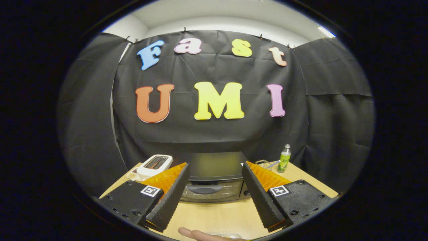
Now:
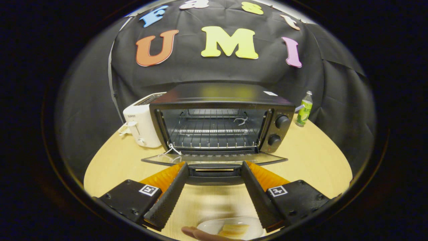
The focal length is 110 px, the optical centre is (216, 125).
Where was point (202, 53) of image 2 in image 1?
[195, 116]
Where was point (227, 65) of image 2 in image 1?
[217, 127]
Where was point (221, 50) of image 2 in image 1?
[211, 113]
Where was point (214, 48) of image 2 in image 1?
[206, 111]
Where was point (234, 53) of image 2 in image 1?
[223, 114]
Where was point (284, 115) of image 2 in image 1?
hidden
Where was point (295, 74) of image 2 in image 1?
[279, 122]
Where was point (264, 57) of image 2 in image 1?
[249, 114]
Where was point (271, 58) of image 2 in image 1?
[256, 114]
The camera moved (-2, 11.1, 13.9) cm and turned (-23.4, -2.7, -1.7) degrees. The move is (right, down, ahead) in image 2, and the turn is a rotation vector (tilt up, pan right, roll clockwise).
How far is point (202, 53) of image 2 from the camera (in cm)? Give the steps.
Match in image 1: (195, 116)
Lens distortion: too large to triangulate
Depth by eye ≈ 47.6 cm
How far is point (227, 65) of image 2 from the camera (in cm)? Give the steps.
Match in image 1: (217, 127)
Lens distortion: too large to triangulate
Depth by eye ≈ 51.4 cm
